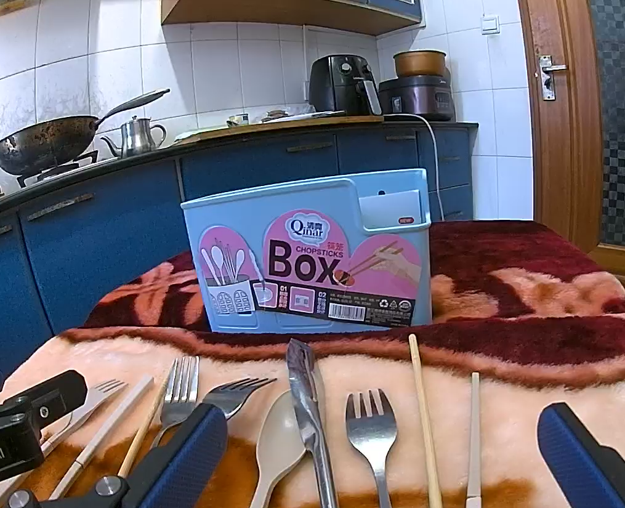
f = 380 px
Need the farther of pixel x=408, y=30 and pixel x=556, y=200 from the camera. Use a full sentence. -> From the camera's viewpoint, the farther of pixel x=408, y=30 and pixel x=556, y=200 is pixel x=408, y=30.
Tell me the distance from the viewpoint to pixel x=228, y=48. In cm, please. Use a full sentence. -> From where the picture was taken, pixel x=228, y=48 is about 130.5 centimeters away.
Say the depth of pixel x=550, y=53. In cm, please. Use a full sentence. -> Along the camera's viewing axis, pixel x=550, y=53 is 103.7 centimeters out.
